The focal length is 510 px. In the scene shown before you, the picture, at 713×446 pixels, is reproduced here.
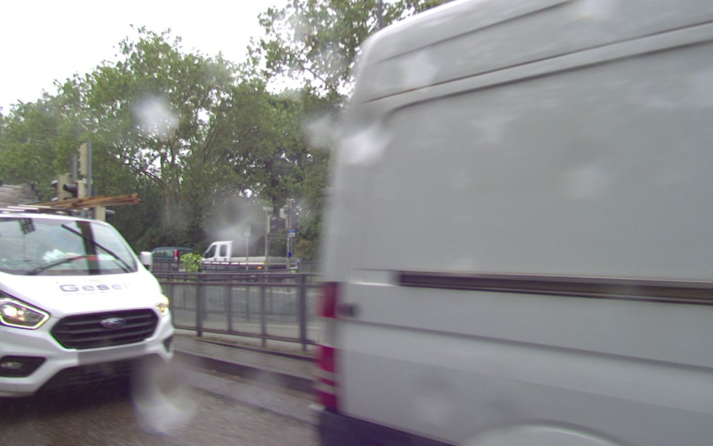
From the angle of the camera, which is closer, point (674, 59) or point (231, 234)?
point (674, 59)

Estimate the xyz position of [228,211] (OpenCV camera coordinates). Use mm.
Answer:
(-11822, -1070, 46165)

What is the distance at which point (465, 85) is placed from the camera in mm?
2080

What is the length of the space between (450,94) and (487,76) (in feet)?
0.52

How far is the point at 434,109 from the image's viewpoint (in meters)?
2.17

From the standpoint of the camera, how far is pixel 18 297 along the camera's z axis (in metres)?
4.23

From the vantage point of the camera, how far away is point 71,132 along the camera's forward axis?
42.2m

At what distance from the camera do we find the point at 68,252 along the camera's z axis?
17.4 feet

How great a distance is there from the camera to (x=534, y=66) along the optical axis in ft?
6.28

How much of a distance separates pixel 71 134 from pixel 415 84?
47766 mm

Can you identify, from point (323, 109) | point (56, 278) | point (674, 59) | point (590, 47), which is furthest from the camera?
point (56, 278)

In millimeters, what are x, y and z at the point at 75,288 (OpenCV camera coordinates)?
(-2642, 594, 4586)

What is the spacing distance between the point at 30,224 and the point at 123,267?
1.65 metres

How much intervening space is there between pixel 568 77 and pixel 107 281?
15.1 ft

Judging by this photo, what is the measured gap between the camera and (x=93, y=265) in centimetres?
490

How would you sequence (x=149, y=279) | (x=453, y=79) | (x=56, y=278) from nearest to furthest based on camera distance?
(x=453, y=79)
(x=56, y=278)
(x=149, y=279)

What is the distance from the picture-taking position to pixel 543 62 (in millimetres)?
1898

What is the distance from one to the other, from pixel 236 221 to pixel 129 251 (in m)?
37.2

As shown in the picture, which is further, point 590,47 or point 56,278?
point 56,278

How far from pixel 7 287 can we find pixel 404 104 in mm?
4029

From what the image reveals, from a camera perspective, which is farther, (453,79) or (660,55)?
(453,79)

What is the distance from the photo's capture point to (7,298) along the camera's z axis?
4.27 meters

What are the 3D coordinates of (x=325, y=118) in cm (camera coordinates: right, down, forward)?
(-15, -48, 242)
